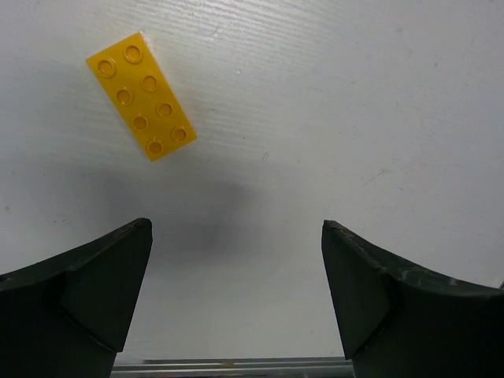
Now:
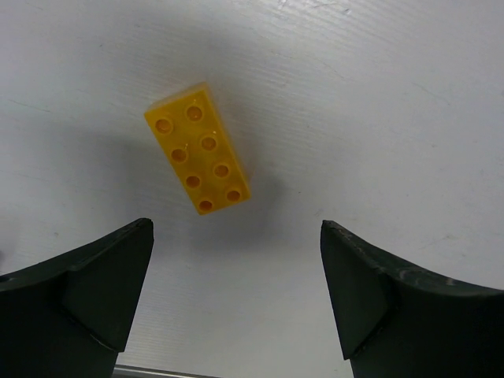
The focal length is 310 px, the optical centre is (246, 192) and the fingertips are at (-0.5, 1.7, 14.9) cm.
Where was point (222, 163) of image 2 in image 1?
[165, 102]
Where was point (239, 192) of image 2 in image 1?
[184, 130]
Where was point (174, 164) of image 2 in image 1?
[119, 107]
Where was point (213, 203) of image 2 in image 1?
[162, 144]
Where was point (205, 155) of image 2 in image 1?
[149, 97]
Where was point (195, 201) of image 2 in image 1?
[144, 144]
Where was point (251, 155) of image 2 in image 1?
[192, 99]
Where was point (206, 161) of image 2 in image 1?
[150, 102]
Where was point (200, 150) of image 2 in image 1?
[143, 91]
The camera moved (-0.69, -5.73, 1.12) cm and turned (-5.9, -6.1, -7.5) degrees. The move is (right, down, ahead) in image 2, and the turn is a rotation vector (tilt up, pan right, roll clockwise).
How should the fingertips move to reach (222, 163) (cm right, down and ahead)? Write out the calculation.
Same point in image 1: (165, 102)
Lens distortion: small
Without the rotation = (165, 102) rotated by (5.9, 6.1, 7.5) degrees = (212, 61)
Disparity in y = 61 - 163 = -102 px
Pixels from centre = 61 - 192 = -131 px
Depth = (focal length × move down - pixels from centre × move ahead) / disparity = (310 × (-5.73) - (-131) × 1.12) / (-102) = (-1776.3 - (-146.72)) / (-102) = -1629.58 / (-102) = 16.0 cm
Right of the camera = (x - centre x) × depth / focal length = (222 - 246) × 16.0 / 310 = -1.2 cm
Down from the camera = (y - centre y) × depth / focal length = (163 - 192) × 16.0 / 310 = -1.5 cm
Offset = (right, down, depth) - fingertips = (-1.2, -1.5, 16.0) - (-0.5, 1.7, 14.9) = (-0.7, -3.2, 1.1) cm
Between the fingers? no
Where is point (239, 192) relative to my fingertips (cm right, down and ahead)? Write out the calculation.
Same point in image 1: (184, 130)
Lens distortion: small
Without the rotation = (184, 130) rotated by (5.9, 6.1, 7.5) degrees = (227, 92)
Disparity in y = 92 - 192 = -100 px
Pixels from centre = 92 - 192 = -100 px
Depth = (focal length × move down - pixels from centre × move ahead) / disparity = (310 × (-5.73) - (-100) × 1.12) / (-100) = (-1776.3 - (-112)) / (-100) = -1664.3 / (-100) = 16.6 cm
Right of the camera = (x - centre x) × depth / focal length = (239 - 246) × 16.6 / 310 = -0.4 cm
Down from the camera = (y - centre y) × depth / focal length = (192 - 192) × 16.6 / 310 = 0.0 cm
Offset = (right, down, depth) - fingertips = (-0.4, 0.0, 16.6) - (-0.5, 1.7, 14.9) = (0.1, -1.7, 1.7) cm
Between the fingers? no
